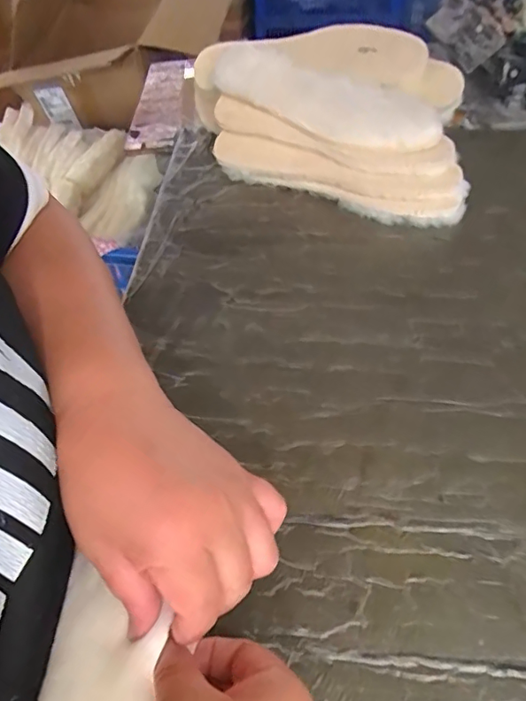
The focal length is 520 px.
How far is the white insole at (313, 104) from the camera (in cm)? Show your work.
Edge pixels: (214, 67), (440, 141)
Real size ~ 27.1 cm
Apparent size = sqrt((440 - 214)**2 + (141 - 67)**2) = 238 px
Distance from the camera = focal length * real size / apparent size = 520 * 27.1 / 238 = 59.2 cm
